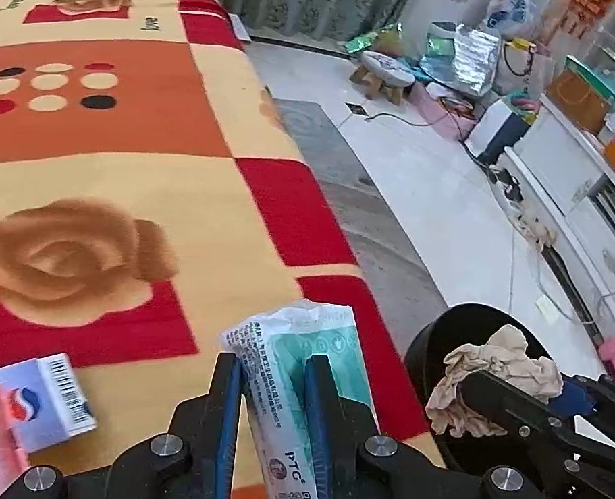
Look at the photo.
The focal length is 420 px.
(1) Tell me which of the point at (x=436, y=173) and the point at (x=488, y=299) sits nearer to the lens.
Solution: The point at (x=488, y=299).
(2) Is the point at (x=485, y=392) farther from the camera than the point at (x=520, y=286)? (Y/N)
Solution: N.
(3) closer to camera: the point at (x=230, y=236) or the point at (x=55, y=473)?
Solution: The point at (x=55, y=473).
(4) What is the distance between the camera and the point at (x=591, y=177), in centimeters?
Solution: 132.5 cm.
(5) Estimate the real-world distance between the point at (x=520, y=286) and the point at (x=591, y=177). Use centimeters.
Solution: 55.5 cm.
